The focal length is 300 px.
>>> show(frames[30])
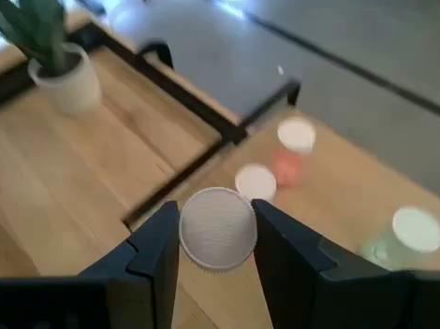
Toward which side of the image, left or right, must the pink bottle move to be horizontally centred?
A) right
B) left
B
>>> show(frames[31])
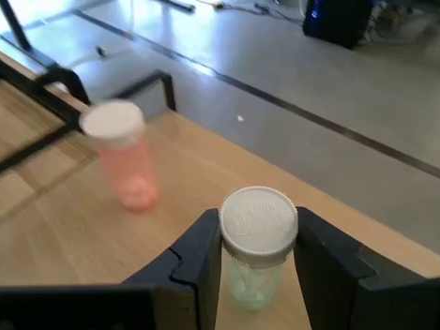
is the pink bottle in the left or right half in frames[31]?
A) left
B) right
A
